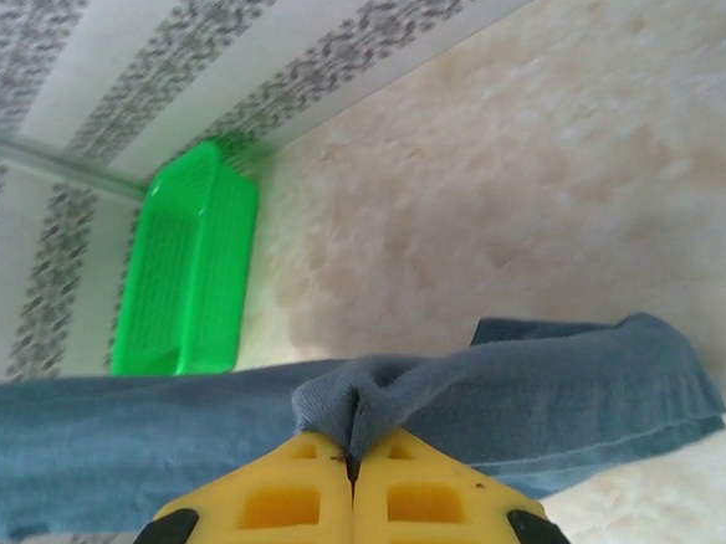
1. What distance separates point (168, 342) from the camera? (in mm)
833 mm
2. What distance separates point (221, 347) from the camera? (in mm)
671 mm
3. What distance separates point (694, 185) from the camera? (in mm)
333 mm
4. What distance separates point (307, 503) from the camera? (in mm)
72 mm
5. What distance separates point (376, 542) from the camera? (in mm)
57 mm
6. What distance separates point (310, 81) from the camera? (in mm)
600 mm
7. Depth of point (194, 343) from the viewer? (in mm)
626 mm
